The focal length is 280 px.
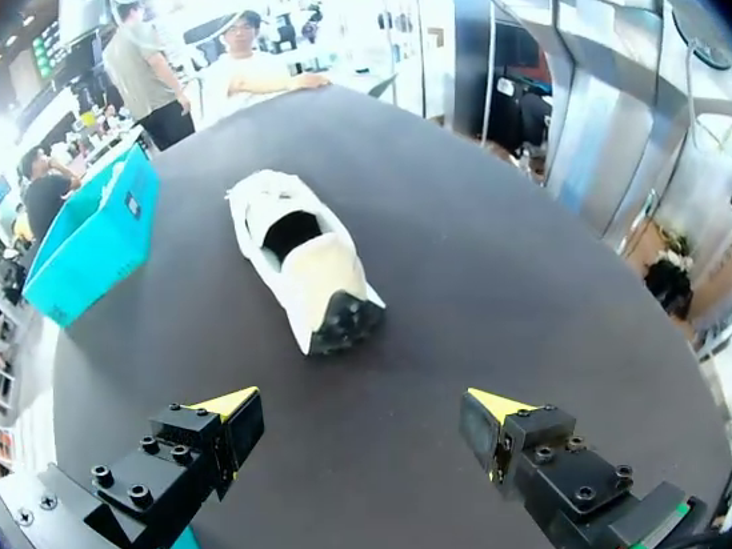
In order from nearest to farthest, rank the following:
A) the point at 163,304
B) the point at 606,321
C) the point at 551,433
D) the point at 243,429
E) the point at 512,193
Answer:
the point at 551,433 → the point at 243,429 → the point at 606,321 → the point at 163,304 → the point at 512,193

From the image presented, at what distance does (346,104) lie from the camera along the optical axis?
0.676 m

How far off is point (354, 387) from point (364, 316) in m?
0.067

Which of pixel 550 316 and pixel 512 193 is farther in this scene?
pixel 512 193

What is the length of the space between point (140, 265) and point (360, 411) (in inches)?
17.77

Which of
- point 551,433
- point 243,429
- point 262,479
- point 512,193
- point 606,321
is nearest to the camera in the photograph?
point 551,433

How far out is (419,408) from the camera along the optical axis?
8.90 inches

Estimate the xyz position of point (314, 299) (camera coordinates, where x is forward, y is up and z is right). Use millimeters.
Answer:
(206, -18, -39)

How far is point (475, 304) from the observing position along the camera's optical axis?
28.3 cm

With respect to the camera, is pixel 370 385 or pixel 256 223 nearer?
pixel 370 385

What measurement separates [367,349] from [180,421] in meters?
0.214

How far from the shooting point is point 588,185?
1.661 ft

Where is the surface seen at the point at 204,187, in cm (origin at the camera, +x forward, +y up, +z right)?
(50.5, 18.8, -33.8)

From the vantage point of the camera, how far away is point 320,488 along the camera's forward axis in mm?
188

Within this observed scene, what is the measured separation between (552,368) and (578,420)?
64 mm

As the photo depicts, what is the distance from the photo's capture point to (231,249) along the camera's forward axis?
37.4cm

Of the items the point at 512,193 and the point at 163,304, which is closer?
the point at 163,304

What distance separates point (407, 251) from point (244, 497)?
32.2 centimetres

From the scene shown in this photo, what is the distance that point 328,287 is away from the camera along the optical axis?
20.4 cm

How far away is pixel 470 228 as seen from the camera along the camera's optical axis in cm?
34.8

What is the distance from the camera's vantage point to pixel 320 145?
1.731 feet

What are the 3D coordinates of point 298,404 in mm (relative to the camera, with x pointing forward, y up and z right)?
(238, -121, -64)

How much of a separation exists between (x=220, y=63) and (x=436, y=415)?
1656mm
